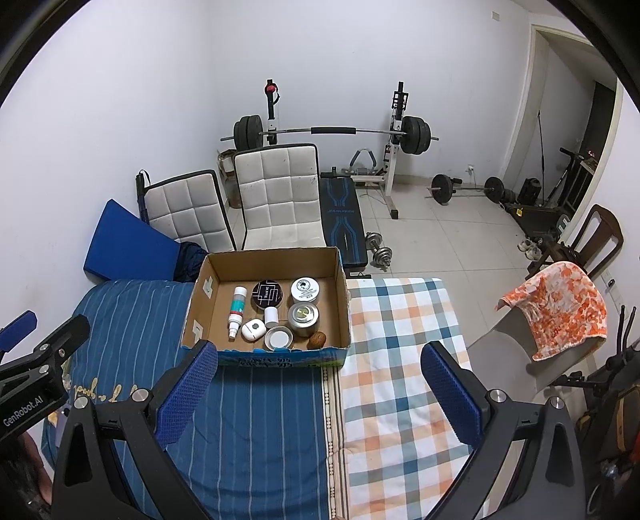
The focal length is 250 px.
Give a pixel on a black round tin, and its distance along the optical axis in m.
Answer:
[267, 295], 0.594 m

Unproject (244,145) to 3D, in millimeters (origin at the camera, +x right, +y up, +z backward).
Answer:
(-541, 929, -1584)

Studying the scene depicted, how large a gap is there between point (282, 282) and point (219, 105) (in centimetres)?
190.5

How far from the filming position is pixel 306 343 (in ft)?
1.776

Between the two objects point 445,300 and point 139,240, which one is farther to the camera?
point 139,240

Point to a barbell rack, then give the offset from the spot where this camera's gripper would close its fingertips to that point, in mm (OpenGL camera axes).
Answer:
[332, 131], offset (104, 1090, -1504)

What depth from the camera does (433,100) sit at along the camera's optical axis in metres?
1.645

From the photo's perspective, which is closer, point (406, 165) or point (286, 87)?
point (286, 87)

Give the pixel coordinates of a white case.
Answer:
(253, 330)

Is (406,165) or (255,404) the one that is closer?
(255,404)

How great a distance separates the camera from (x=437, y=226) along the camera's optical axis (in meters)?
1.936

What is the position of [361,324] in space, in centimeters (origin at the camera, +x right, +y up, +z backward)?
(10.4, -12.6, -57.0)

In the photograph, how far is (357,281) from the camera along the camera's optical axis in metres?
0.654

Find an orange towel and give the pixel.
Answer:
[555,308]

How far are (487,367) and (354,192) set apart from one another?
1.562 meters

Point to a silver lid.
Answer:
[278, 337]

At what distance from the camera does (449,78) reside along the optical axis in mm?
1455

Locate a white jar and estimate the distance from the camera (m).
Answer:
[305, 289], 0.586 m

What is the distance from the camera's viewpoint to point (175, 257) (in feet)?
3.264

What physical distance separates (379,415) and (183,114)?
1.772m

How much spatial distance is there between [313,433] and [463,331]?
1.262m

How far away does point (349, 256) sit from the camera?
1.553 meters

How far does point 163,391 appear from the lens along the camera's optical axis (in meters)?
0.069
